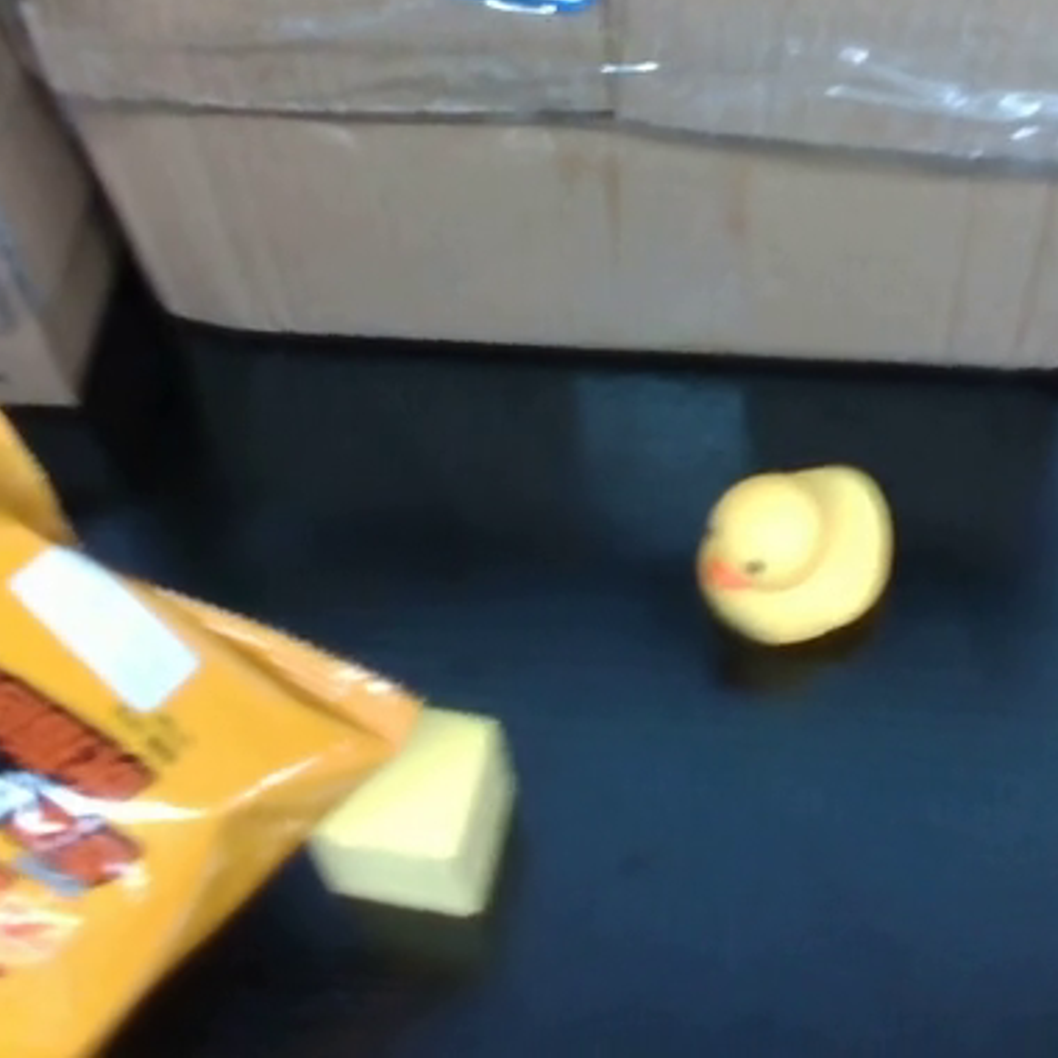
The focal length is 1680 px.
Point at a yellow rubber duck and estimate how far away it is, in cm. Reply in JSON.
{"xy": [797, 555], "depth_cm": 42.1}
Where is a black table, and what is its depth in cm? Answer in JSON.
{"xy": [936, 811], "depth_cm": 41.1}
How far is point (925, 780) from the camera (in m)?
0.417
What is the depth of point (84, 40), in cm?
41.9
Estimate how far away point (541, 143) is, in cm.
43.7
